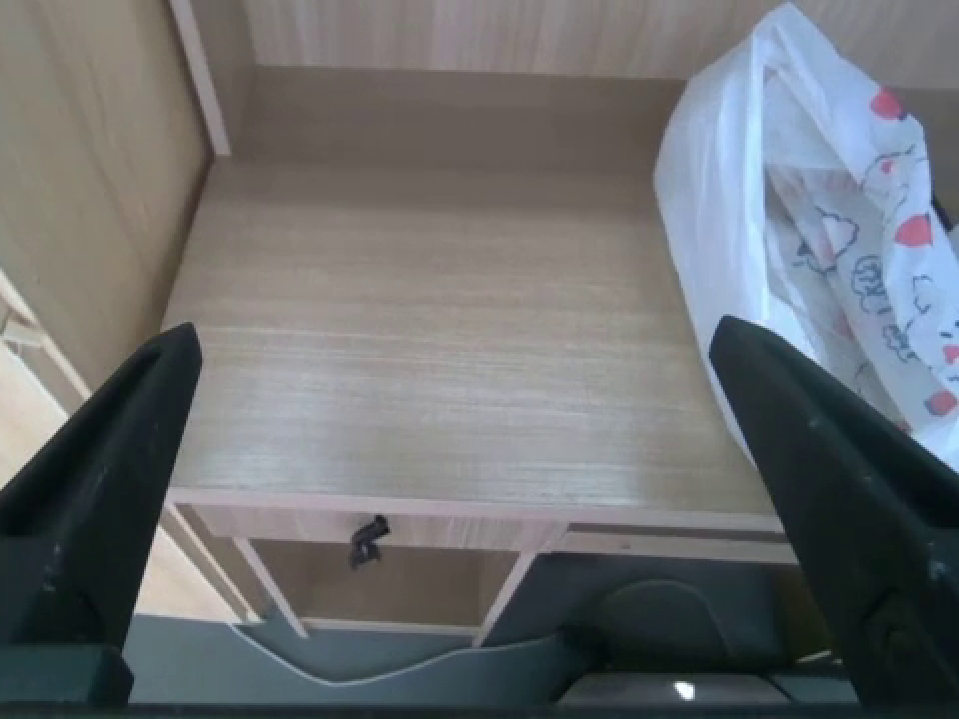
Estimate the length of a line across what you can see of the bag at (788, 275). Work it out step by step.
True size ~ 17.1 cm
Opposite edges: (690, 311), (938, 222)
Apparent size = sqrt((938 - 690)**2 + (311 - 222)**2) = 263 px
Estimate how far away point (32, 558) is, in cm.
7.8
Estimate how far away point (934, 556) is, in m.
0.076
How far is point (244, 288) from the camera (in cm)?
52.6
